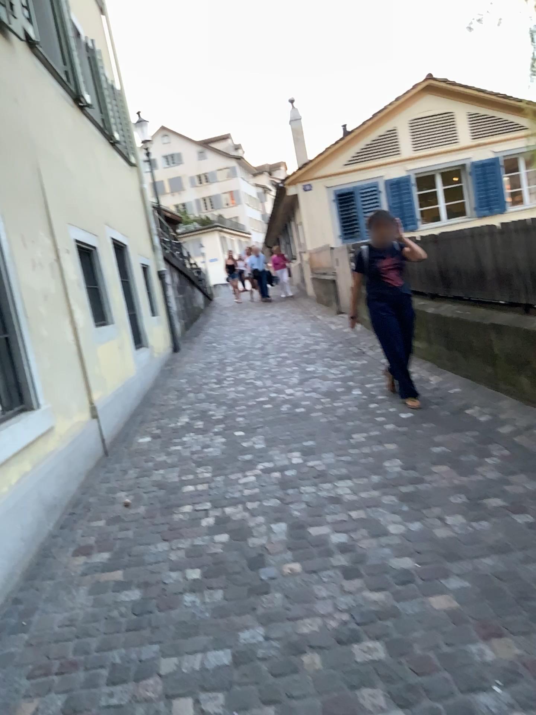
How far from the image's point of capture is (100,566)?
2.83m

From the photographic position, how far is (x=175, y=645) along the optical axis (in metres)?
2.18

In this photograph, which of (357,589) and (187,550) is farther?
(187,550)

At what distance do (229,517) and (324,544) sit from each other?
0.64m

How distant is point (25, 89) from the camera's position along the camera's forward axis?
448 centimetres

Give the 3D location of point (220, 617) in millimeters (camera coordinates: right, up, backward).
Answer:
(-179, -1036, -2312)

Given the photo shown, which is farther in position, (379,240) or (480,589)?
(379,240)

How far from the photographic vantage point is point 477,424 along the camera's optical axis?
407 cm

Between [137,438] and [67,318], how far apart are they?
1.13 meters

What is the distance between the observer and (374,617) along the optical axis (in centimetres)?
218

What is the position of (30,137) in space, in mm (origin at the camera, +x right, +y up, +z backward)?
(-1771, 1596, -4477)

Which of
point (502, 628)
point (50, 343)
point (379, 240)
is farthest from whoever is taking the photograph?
point (379, 240)

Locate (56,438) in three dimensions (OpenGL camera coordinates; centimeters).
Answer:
(-135, -57, -382)

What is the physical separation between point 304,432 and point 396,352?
3.49ft

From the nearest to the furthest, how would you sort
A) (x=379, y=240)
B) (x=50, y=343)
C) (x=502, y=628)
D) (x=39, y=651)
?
1. (x=502, y=628)
2. (x=39, y=651)
3. (x=50, y=343)
4. (x=379, y=240)

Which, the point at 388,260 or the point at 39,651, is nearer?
the point at 39,651

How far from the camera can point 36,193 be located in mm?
4371

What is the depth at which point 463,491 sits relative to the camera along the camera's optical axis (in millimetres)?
3094

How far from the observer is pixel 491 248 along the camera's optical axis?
445 centimetres

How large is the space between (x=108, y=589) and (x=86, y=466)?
5.65 feet

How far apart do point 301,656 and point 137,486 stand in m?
2.04

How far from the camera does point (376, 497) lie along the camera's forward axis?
3.17 metres

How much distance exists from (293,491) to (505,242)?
240 cm
